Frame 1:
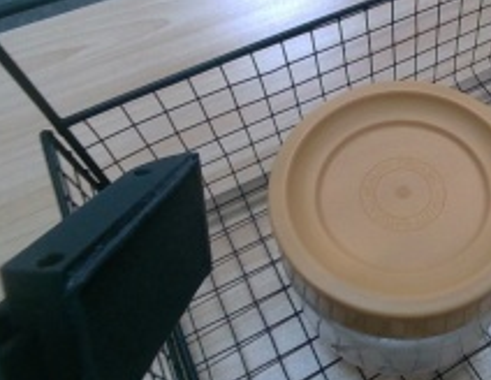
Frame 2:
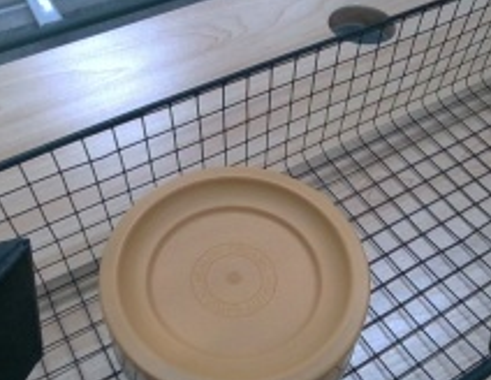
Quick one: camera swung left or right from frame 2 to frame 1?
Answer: left
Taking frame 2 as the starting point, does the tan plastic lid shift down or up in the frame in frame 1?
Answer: up
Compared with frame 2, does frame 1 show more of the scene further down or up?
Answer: down
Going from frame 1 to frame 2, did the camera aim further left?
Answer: no
